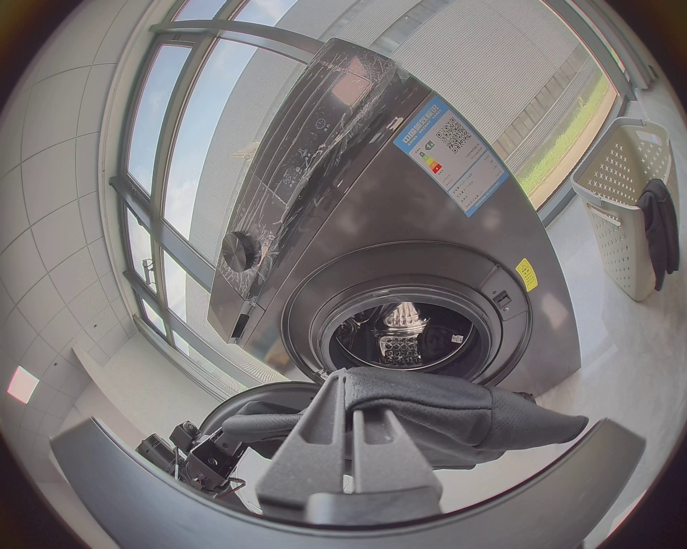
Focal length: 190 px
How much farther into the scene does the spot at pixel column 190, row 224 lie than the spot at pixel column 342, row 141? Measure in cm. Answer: 106.7cm
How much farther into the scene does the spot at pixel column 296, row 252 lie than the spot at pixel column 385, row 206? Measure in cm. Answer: 4.8cm
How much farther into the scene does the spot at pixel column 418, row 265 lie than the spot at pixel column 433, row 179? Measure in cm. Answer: 5.8cm
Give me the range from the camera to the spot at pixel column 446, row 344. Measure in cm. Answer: 43.9cm
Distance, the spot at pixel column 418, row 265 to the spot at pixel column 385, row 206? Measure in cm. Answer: 8.4cm
